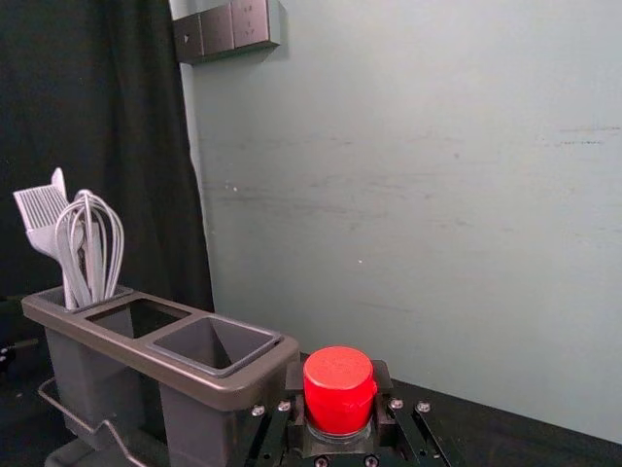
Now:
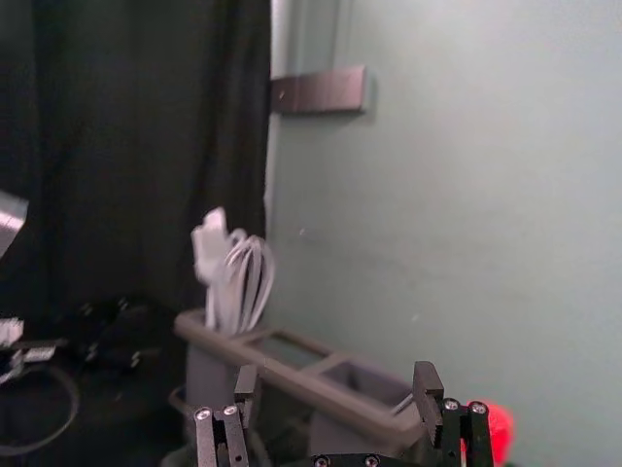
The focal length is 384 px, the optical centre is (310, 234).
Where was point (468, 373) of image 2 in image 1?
[418, 307]
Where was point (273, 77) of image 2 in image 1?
[174, 18]
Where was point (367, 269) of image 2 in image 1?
[306, 217]
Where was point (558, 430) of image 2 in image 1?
[507, 348]
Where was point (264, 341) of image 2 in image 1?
[122, 311]
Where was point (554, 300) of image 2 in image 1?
[491, 219]
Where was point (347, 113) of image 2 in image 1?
[258, 49]
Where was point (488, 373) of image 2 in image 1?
[436, 304]
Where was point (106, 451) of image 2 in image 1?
out of view
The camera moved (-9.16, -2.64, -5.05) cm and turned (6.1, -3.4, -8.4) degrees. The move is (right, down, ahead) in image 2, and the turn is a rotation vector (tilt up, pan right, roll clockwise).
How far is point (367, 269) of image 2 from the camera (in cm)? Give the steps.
Same point in image 1: (306, 217)
Lens distortion: small
Corrected for the turn = (306, 217) rotated by (-6.1, 3.4, 8.4) degrees = (328, 259)
Shift in x = 328 - 367 = -39 px
Pixels from centre = 328 - 310 = 18 px
Depth = (focal length * move right - pixels from centre * move ahead) / shift = (384 * (-9.16) - 18 * (-5.05)) / (-39) = (-3517.44 - (-90.9)) / (-39) = -3426.54 / (-39) = 87.9 cm
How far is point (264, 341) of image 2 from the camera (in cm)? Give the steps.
Same point in image 1: (122, 311)
Lens distortion: small
Corrected for the turn = (122, 311) rotated by (-6.1, 3.4, 8.4) degrees = (133, 325)
Shift in x = 133 - 264 = -131 px
Pixels from centre = 133 - 310 = -177 px
Depth = (focal length * move right - pixels from centre * move ahead) / shift = (384 * (-9.16) - (-177) * (-5.05)) / (-131) = (-3517.44 - 893.85) / (-131) = -4411.29 / (-131) = 33.7 cm
